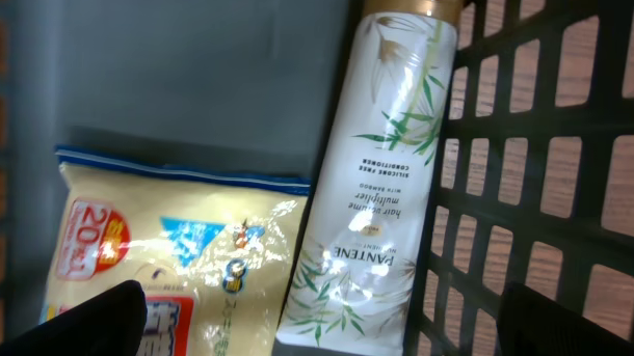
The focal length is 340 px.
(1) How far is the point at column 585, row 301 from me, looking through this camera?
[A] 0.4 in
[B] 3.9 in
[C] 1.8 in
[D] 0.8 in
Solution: [B] 3.9 in
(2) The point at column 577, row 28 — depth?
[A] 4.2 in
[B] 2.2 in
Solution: [A] 4.2 in
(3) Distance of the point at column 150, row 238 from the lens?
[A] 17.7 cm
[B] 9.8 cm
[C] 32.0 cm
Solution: [A] 17.7 cm
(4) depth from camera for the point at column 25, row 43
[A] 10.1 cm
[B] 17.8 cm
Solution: [B] 17.8 cm
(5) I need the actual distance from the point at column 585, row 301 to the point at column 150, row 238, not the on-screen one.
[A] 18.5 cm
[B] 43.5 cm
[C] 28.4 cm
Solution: [A] 18.5 cm
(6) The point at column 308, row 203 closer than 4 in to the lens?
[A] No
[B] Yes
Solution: [A] No
